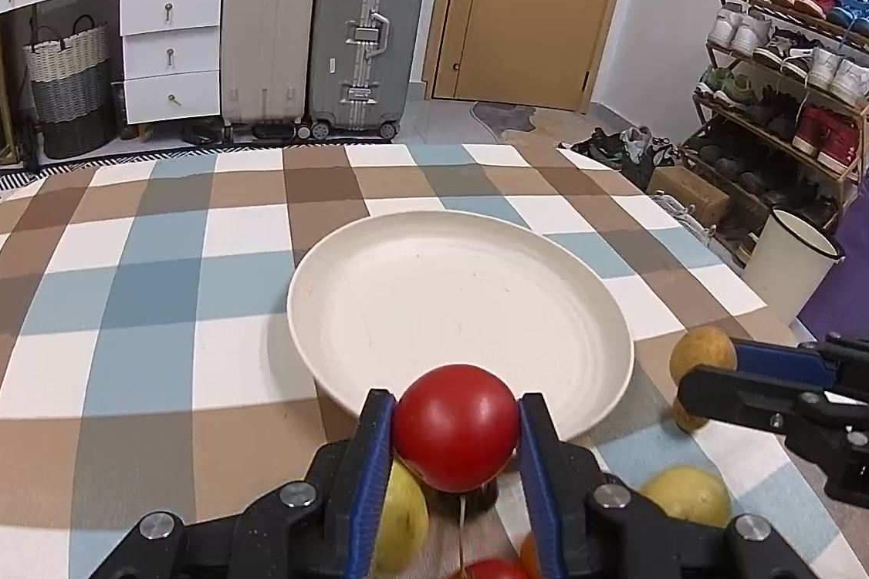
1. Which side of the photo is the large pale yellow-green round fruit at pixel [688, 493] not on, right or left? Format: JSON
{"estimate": "left"}
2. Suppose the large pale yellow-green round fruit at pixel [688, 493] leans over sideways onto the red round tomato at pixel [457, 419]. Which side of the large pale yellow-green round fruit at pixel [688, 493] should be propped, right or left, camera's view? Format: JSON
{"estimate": "left"}
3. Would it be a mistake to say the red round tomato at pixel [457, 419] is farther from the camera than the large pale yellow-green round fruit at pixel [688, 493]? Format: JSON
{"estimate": "yes"}
